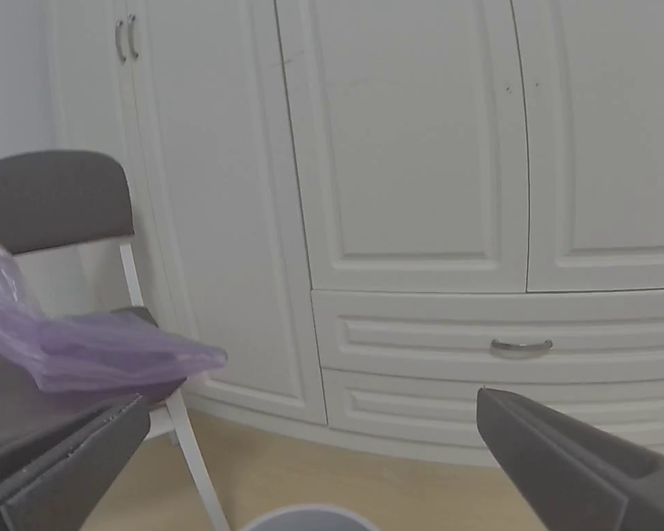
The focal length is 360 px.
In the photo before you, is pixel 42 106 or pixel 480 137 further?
pixel 42 106

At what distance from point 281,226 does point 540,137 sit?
48.5 cm

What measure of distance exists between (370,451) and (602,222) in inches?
27.61

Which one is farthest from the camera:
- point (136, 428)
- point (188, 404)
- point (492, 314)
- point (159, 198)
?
point (188, 404)

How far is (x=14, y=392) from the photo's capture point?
398 millimetres

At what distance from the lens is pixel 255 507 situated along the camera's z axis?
2.310 feet

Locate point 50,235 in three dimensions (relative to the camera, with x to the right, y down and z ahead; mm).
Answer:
(-574, -46, 599)

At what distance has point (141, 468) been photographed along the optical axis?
0.794 metres

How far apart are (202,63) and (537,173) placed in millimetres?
658

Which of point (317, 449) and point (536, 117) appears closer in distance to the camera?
point (536, 117)

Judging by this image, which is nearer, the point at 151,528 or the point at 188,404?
the point at 151,528

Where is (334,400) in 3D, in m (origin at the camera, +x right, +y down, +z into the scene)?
(0.008, 0.310, 0.801)

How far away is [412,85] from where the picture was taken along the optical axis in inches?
20.67

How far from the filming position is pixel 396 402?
2.447ft

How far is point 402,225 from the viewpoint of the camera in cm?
61.3

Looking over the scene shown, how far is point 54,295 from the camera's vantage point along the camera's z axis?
928 mm

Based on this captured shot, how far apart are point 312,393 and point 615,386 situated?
0.634 metres

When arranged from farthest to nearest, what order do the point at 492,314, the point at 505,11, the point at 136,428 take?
the point at 492,314, the point at 505,11, the point at 136,428

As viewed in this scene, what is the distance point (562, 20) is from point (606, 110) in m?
0.153

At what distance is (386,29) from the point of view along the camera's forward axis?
0.503m

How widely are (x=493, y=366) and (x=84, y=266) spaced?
1.149 m

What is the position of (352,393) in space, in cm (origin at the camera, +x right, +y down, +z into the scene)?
(4.8, 28.2, 77.5)

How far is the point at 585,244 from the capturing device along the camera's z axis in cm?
52.0
